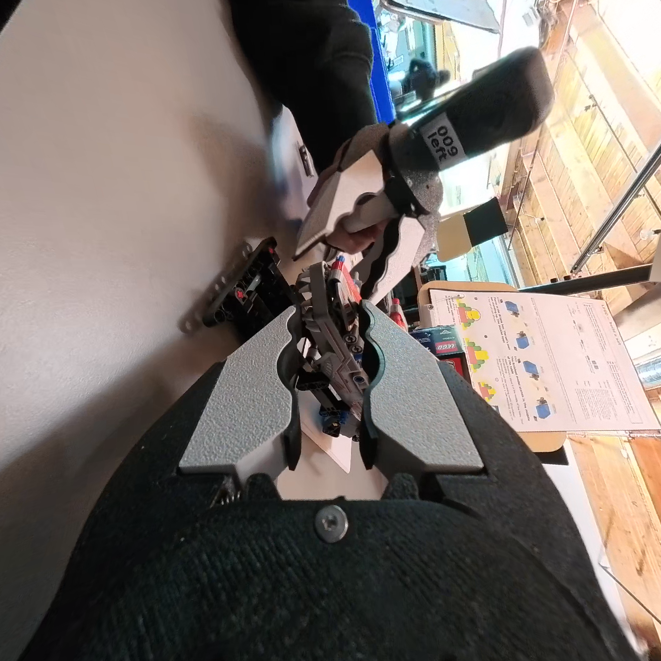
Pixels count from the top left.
| sensor-to-pixel column 295, row 205 distance (inches) | 11.1 |
| pixel column 573, row 25 camera range (inches) | 144.7 |
| pixel column 151, row 201 camera depth (inches) | 5.0 |
| more distant: pixel column 548, row 363 or pixel column 543, row 117 | pixel column 548, row 363 |
| pixel column 295, row 205 to pixel column 548, row 363 straight line (inches) | 22.3 |
